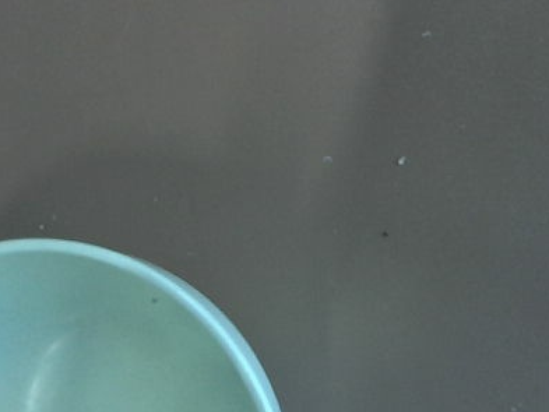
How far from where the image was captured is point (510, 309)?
0.659 feet

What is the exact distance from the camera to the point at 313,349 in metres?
0.215

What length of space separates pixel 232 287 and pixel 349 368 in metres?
0.047

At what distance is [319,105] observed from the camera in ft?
0.699

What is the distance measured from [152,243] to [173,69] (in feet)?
0.200

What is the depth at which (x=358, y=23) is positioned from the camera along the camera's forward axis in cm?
20.9

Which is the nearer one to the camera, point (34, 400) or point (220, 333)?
point (220, 333)

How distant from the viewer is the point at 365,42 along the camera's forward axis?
8.23 inches

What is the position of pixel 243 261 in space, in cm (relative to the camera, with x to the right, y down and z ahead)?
(-1.0, 1.9, 22.0)

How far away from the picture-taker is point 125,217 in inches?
9.02

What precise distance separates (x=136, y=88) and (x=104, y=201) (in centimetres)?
4.1

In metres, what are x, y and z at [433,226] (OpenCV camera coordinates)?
(0.051, 0.007, 0.206)

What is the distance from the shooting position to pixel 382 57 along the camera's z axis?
0.208 meters

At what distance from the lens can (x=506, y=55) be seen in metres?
0.199

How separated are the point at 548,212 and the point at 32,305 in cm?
16.3

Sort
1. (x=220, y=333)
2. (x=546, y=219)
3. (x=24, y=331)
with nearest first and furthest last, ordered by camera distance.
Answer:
(x=220, y=333) < (x=546, y=219) < (x=24, y=331)

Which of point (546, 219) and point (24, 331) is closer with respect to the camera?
point (546, 219)

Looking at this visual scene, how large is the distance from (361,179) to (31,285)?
0.346 feet

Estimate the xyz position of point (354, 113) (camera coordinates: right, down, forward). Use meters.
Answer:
(0.026, -0.030, 0.210)

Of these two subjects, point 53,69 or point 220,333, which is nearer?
point 220,333

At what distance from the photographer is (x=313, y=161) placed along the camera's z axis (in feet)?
0.701

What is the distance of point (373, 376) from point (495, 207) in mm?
67

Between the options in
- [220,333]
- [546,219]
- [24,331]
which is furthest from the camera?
[24,331]
